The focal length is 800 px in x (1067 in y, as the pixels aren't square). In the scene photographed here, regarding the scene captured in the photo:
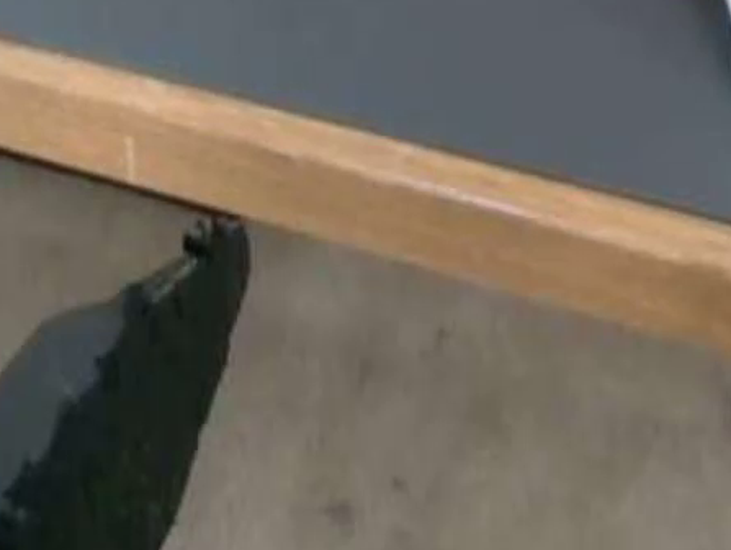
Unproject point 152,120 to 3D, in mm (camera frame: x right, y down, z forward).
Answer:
(-53, -30, 221)

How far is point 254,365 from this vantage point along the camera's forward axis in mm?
1106

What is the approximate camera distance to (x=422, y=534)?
3.208 feet

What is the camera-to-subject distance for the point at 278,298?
1.17 m

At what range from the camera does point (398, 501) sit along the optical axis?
99.9 cm

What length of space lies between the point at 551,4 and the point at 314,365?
88.6 centimetres

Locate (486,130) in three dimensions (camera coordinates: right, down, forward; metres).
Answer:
(0.033, -0.029, 0.211)

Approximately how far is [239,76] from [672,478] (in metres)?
0.94

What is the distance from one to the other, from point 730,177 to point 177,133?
5.71 inches

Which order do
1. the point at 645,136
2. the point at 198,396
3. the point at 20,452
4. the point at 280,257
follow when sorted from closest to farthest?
the point at 20,452, the point at 198,396, the point at 645,136, the point at 280,257

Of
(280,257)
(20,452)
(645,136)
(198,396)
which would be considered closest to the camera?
(20,452)

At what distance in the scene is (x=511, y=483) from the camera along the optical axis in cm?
101.1

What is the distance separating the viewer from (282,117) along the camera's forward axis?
0.712ft

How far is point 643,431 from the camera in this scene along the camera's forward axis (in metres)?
1.05

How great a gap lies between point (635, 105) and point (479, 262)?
0.06 metres

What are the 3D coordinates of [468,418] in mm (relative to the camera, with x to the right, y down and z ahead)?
(141, 144, 1061)

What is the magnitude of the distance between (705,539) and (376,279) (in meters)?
0.53

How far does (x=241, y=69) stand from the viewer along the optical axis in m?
0.23

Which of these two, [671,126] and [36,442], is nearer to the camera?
[36,442]

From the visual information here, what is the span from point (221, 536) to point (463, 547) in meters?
0.28

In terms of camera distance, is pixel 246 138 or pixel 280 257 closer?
pixel 246 138

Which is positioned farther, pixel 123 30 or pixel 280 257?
pixel 280 257

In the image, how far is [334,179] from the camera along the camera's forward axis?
21.0 cm
